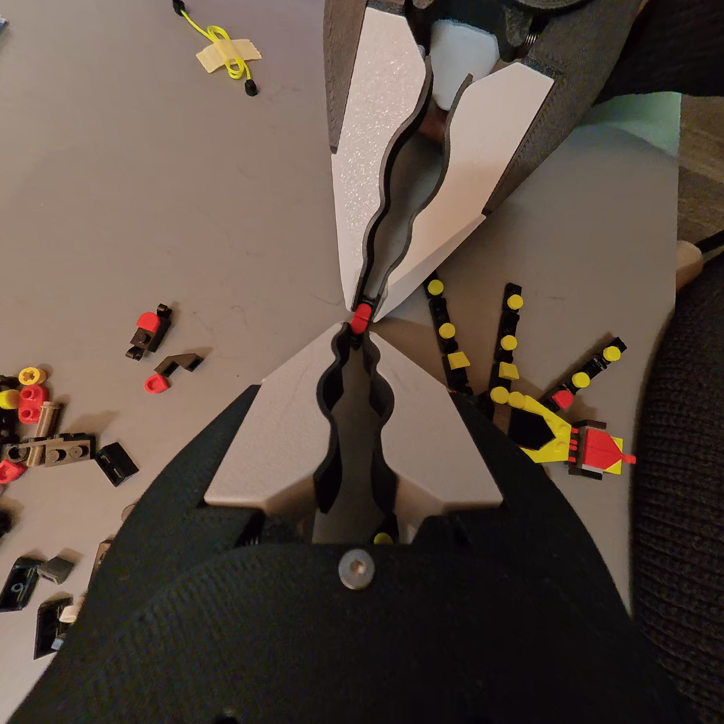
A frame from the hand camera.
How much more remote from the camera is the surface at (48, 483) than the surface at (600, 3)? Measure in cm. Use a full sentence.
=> Along the depth axis, the surface at (48, 483) lies beyond the surface at (600, 3) by 3.7 cm.
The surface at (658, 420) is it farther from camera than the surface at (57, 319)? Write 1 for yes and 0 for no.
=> 1
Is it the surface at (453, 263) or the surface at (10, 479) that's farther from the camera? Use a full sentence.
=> Checking the surface at (453, 263) against the surface at (10, 479), the farther from the camera turns out to be the surface at (453, 263).
